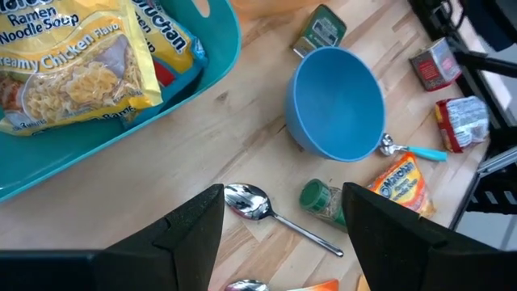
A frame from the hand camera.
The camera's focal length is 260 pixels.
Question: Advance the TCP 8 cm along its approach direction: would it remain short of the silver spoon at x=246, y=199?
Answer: Yes

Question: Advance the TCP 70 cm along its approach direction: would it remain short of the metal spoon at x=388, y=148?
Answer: No

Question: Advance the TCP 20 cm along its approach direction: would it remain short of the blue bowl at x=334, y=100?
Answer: Yes

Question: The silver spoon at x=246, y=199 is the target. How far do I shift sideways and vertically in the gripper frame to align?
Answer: 2.8 cm left / 11.5 cm down

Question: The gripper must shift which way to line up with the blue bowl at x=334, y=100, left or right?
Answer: Right

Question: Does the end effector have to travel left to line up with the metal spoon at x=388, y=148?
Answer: No

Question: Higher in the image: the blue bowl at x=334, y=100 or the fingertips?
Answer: The blue bowl at x=334, y=100

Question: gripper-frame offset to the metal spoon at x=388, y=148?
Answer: 20.5 cm right / 9.6 cm down / 31.8 cm forward

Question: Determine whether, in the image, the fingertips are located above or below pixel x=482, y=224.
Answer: Above

